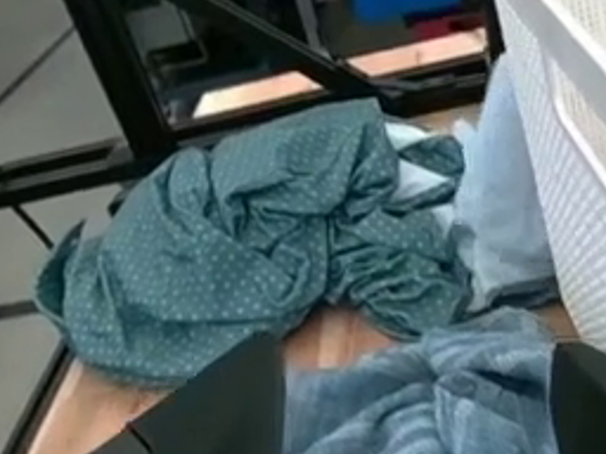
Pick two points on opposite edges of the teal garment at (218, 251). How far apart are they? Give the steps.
Actual span ≈ 28.7 cm
Edges: (37, 289), (424, 209)
Apparent span = sqrt((424 - 37)^2 + (289 - 209)^2) = 395 px
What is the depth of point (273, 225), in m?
0.498
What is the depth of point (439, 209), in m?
0.512
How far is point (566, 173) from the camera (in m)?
0.302
